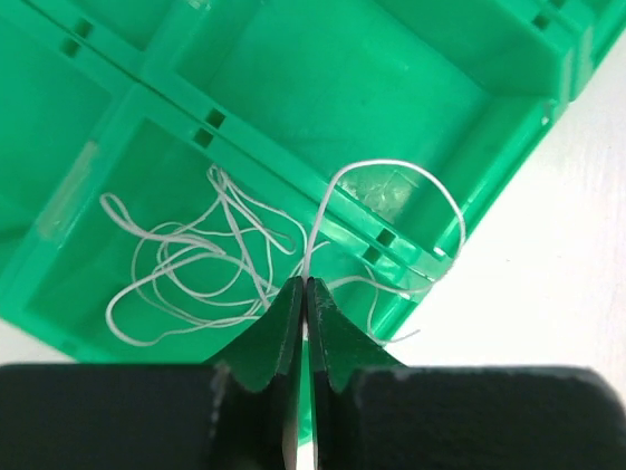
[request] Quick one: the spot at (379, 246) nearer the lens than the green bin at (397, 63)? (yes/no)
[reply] Yes
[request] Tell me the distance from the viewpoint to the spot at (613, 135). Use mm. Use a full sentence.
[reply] The range from the camera to the spot at (613, 135) is 266 mm.
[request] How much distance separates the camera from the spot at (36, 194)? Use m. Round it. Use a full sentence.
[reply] The spot at (36, 194) is at a depth of 0.26 m.
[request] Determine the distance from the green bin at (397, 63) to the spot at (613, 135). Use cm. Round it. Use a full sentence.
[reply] The distance from the green bin at (397, 63) to the spot at (613, 135) is 14 cm.
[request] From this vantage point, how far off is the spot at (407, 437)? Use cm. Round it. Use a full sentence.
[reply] The camera sees the spot at (407, 437) at a depth of 3 cm.
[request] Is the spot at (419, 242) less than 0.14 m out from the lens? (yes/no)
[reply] No
